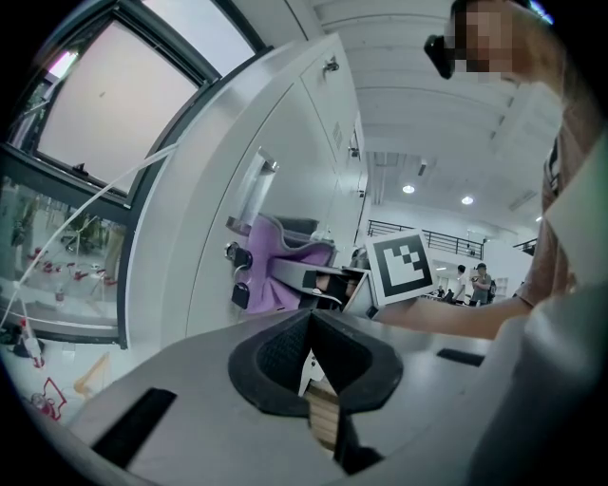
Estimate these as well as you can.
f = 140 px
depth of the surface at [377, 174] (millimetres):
4907
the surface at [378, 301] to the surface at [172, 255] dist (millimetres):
188
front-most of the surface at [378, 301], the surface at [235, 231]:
surface at [378, 301]
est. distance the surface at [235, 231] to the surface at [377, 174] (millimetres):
6132
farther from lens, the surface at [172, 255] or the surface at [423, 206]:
surface at [423, 206]
